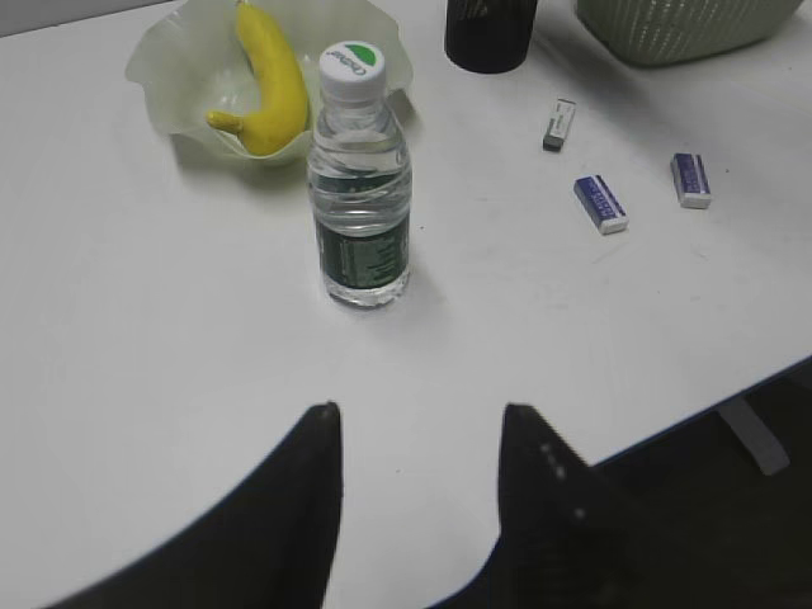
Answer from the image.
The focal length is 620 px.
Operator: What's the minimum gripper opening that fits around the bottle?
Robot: 2.1 inches
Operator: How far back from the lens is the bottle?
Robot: 12.8 inches
